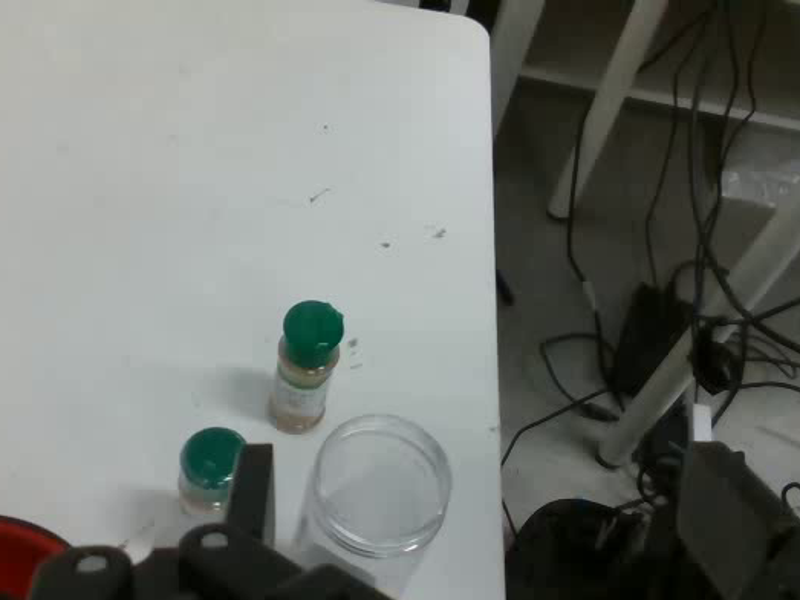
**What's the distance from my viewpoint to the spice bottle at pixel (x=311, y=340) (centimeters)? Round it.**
Approximately 53 cm.

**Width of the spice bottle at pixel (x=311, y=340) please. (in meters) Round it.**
Approximately 0.03 m.

